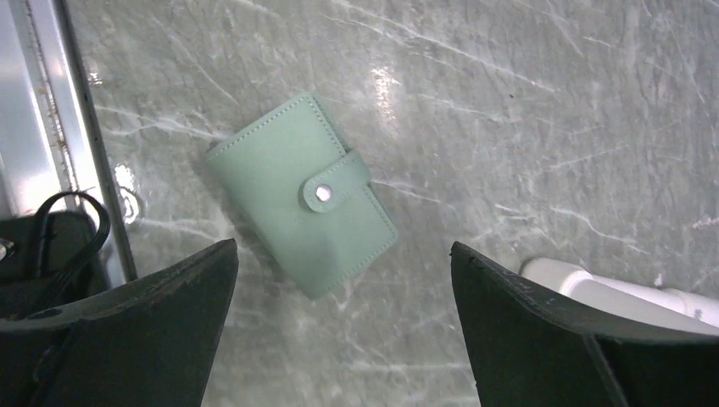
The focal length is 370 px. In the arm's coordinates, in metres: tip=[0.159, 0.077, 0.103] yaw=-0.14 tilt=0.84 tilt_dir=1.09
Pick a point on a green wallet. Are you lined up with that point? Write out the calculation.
Green wallet: pixel (292, 175)
Where the gripper would land if lowered straight down: (311, 225)
Offset right in the picture ~ -0.010 m
Offset up in the picture ~ 0.027 m
Picture right, in the arm's axes = (cos(yaw), sin(yaw)) = (cos(-0.14), sin(-0.14)) = (0.990, -0.140)
Picture up, in the arm's axes = (-sin(yaw), cos(yaw)) = (0.140, 0.990)
Move = offset right * picture right + offset up * picture up = -0.010 * (0.990, -0.140) + 0.027 * (0.140, 0.990) = (-0.006, 0.028) m
Target = tip + move = (0.159, 0.077) + (-0.006, 0.028) = (0.153, 0.105) m
Length of the move = sqrt((-0.006)**2 + 0.028**2) = 0.029 m
Lined up (within 0.02 m)? 0.029 >= 0.02, so no
